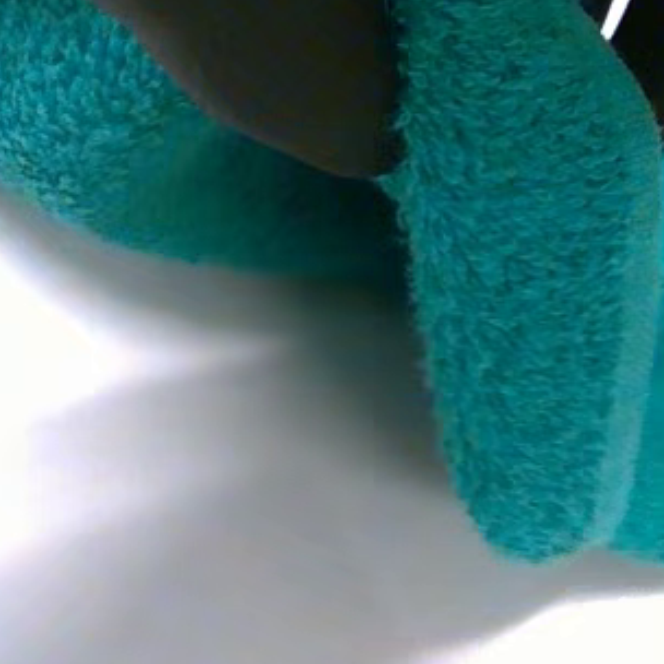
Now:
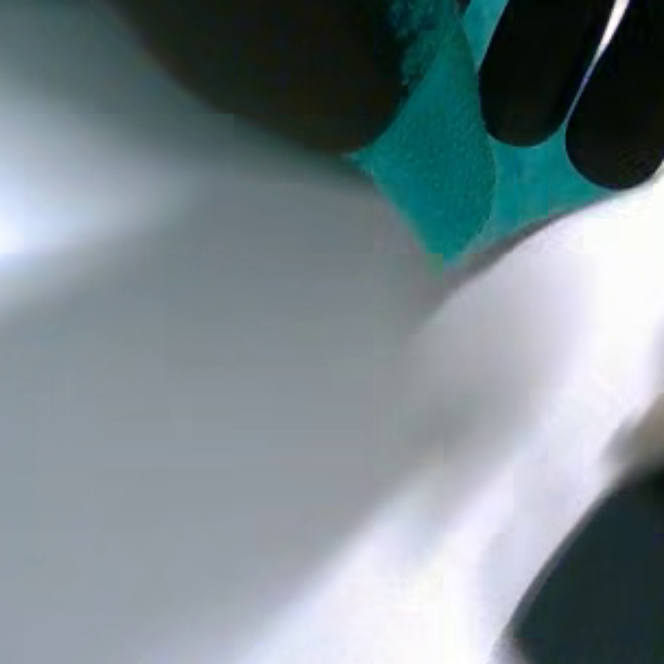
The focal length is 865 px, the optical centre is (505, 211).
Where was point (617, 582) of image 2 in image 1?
out of view
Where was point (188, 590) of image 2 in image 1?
out of view
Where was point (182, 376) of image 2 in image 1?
out of view
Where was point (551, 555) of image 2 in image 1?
out of view
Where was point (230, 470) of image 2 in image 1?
out of view
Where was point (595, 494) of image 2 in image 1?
out of view
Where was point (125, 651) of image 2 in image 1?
out of view
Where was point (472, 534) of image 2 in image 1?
out of view
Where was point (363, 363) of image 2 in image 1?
out of view
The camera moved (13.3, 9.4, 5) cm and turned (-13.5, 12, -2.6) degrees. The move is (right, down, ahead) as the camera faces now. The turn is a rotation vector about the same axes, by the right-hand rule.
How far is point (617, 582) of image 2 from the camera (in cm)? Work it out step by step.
Same point in image 1: out of view, so can't triangulate
Depth by eye ≈ 20.6 cm
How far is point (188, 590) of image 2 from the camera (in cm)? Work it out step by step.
Same point in image 1: out of view, so can't triangulate
Depth by eye ≈ 17.4 cm
